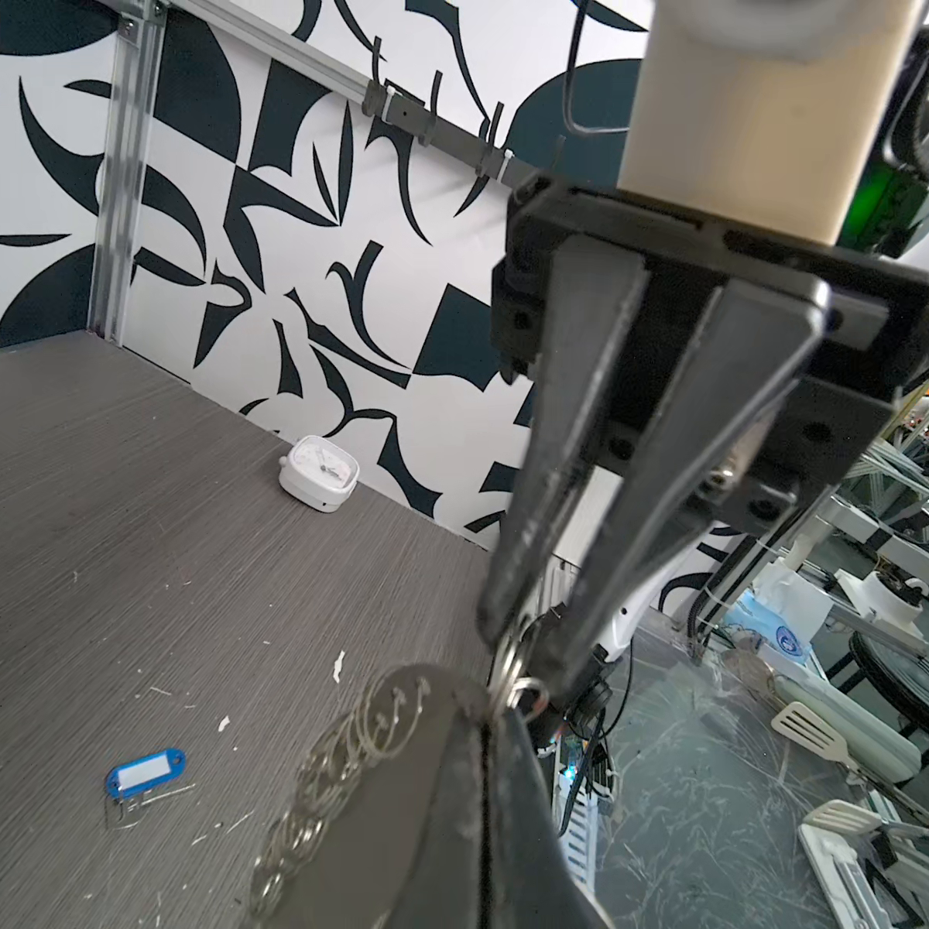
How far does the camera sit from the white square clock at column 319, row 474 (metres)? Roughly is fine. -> 0.68 metres
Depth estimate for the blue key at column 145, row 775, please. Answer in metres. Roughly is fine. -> 0.37 metres
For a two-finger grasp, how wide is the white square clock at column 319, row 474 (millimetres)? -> 96 millimetres
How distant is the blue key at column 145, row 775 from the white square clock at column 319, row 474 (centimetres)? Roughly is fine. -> 36 centimetres
